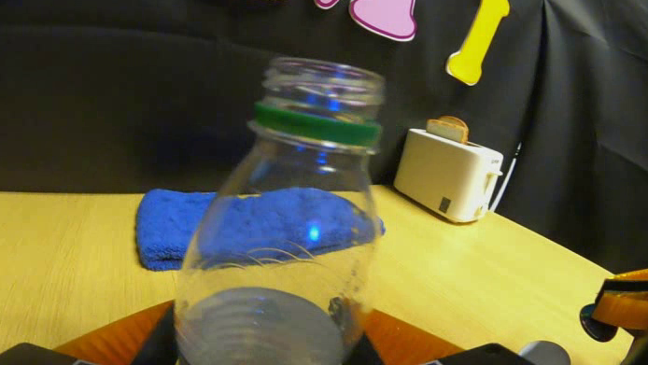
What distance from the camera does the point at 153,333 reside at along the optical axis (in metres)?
0.094

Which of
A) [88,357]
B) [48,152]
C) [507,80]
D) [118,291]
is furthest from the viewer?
[507,80]

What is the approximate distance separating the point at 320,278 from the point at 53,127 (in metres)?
0.401

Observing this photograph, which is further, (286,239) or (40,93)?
(40,93)

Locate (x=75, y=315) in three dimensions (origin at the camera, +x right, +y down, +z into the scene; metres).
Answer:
(-0.186, 0.127, 0.151)

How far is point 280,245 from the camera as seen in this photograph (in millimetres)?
88

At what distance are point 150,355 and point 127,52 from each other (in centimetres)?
37.6

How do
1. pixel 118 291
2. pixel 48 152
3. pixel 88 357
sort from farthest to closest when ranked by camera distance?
pixel 48 152, pixel 118 291, pixel 88 357

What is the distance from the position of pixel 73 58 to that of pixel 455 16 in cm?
66.2

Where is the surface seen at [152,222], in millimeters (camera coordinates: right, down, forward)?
(-175, 50, 270)

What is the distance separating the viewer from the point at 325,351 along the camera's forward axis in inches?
3.70

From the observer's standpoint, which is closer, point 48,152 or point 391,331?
point 391,331

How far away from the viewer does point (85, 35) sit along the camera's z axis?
236 mm

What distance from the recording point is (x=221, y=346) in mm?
86

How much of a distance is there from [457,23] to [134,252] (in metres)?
0.687

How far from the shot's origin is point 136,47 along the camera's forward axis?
28.5 cm

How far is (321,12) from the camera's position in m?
0.381

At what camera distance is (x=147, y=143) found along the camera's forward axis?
1.149 ft

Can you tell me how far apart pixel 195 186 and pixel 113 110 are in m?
0.180

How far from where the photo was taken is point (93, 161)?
314 mm

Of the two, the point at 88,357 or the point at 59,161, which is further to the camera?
the point at 59,161

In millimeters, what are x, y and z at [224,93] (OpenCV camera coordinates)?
(-136, -142, 383)

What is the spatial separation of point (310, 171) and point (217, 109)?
13.72 inches
